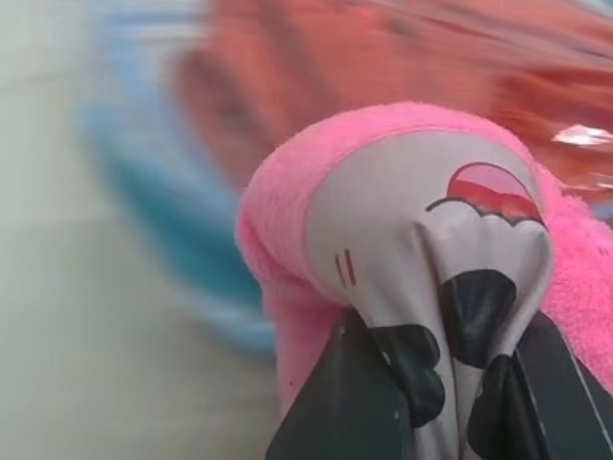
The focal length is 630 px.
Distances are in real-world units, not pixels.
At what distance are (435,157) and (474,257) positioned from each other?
1.5 centimetres

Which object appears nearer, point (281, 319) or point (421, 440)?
point (421, 440)

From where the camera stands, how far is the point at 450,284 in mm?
66

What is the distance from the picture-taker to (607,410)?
0.060 metres

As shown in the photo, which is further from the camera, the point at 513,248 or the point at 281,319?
the point at 281,319

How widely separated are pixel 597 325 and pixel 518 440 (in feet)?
0.125

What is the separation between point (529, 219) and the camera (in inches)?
2.81

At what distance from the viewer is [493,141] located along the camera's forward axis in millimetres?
82

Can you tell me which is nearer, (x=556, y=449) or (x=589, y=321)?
(x=556, y=449)

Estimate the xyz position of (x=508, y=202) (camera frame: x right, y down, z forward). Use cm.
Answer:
(2.4, -0.3, 7.2)

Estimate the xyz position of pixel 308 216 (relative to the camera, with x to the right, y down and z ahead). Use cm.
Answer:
(0.0, -0.2, 8.0)

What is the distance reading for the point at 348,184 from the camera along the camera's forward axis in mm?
77

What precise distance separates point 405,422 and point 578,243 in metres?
0.051

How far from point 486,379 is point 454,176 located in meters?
0.024

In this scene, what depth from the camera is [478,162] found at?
0.249 ft

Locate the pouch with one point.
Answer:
(138,135)

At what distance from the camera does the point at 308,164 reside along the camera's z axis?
0.085 metres

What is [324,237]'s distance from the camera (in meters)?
0.077
